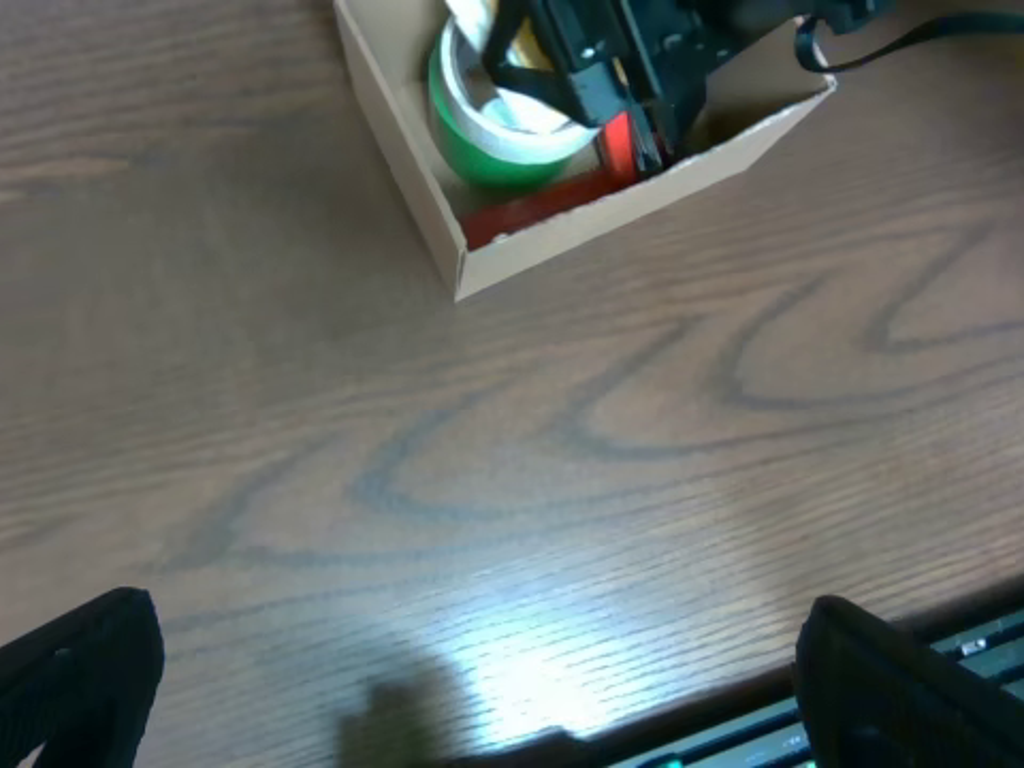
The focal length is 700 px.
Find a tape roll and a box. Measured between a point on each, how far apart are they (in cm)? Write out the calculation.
Tape roll: pixel (500, 156), depth ≈ 34.2 cm
Box: pixel (764, 92), depth ≈ 35.6 cm
Difference across the image ≈ 14.3 cm
Depth difference = 35.6 − 34.2 = 1.4 cm
Straight-line distance = √(difference across the image² + depth difference²) = √(14.3² + 1.4²) = 14.4 cm
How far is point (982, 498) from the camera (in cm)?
39.7
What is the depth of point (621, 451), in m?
0.388
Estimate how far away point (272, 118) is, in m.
0.399
